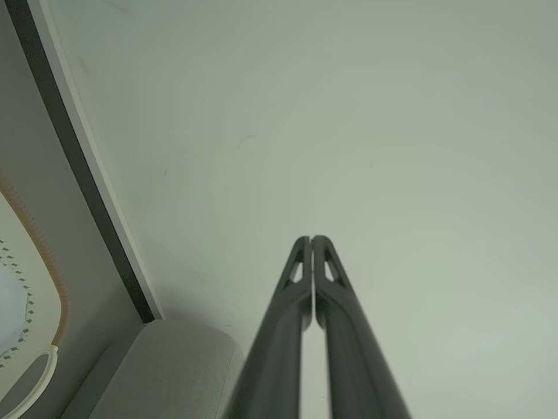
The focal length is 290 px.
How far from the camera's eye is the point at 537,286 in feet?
2.084

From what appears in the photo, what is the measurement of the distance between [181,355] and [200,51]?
0.597 m

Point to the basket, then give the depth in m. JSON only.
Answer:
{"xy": [20, 273], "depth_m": 0.408}

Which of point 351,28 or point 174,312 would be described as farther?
point 174,312

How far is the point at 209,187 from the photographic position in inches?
24.15

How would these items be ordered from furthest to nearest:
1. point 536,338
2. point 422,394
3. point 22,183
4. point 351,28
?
point 422,394 > point 536,338 > point 22,183 > point 351,28

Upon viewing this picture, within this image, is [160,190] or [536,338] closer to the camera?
[160,190]

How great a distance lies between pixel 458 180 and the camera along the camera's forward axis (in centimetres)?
53.8

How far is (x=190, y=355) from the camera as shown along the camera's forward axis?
2.025 feet

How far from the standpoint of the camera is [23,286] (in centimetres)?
41.6

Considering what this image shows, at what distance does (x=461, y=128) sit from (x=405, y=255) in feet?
0.989

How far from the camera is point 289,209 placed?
61.8 centimetres

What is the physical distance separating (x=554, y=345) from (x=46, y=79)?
1.418 m

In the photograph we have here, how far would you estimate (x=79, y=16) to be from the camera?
1.579 ft

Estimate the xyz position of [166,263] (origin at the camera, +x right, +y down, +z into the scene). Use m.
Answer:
(-0.282, 0.138, 0.737)

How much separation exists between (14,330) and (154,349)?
0.915ft

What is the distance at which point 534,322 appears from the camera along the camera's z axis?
2.297 ft

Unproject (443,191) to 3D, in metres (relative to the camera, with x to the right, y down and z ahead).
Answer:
(0.337, -0.037, 0.553)
